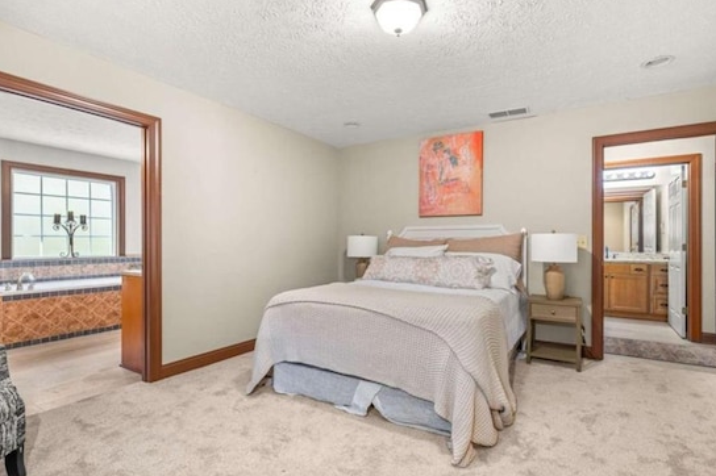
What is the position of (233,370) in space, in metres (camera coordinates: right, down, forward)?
(-1.10, 1.18, 3.38)

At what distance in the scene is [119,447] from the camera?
6.84 feet

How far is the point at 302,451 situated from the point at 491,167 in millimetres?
3365

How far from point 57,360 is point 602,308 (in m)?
5.37

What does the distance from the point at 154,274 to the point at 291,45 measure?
2.07 metres

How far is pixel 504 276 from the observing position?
337 centimetres

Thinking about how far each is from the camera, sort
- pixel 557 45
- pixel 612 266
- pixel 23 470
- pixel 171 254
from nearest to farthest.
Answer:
pixel 23 470, pixel 557 45, pixel 171 254, pixel 612 266

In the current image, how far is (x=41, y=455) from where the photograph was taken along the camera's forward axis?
6.64 feet

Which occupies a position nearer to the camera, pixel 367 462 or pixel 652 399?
pixel 367 462

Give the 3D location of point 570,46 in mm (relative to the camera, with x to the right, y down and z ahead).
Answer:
(1434, -1285, 2527)

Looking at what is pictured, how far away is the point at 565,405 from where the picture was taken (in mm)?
2501

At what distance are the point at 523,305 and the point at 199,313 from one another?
3.02 meters

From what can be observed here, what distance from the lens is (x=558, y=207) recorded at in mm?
3754

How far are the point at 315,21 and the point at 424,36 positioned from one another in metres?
0.69

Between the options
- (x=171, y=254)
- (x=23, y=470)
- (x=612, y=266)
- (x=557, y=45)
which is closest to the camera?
(x=23, y=470)

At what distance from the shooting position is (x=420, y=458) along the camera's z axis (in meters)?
1.91

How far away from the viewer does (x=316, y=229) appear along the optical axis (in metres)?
4.90

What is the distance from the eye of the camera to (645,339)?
4.26 m

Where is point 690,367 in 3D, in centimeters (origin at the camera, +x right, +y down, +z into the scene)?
(304, 119, 328)

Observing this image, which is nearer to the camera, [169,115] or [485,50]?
[485,50]

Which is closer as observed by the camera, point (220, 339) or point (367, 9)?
point (367, 9)

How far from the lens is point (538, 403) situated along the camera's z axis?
2553 mm

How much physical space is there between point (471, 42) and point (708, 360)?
146 inches
